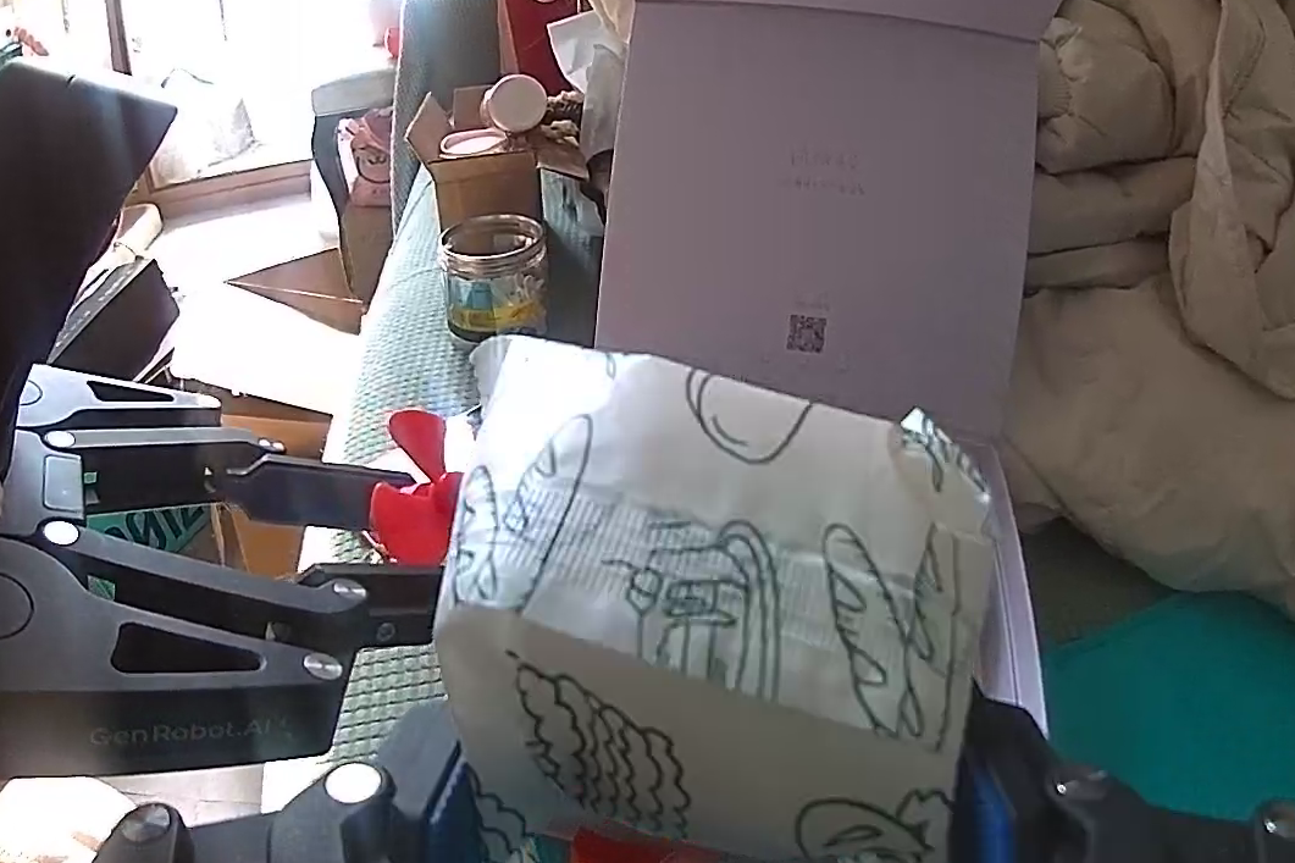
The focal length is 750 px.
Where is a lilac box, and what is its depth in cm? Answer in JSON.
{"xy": [831, 114], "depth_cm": 36.5}
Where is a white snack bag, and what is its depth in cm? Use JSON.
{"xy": [709, 620], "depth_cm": 8.2}
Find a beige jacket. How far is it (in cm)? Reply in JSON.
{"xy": [1279, 379], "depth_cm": 33.0}
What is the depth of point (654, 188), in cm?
38.5
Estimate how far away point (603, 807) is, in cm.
8.5
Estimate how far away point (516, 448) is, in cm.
9.7
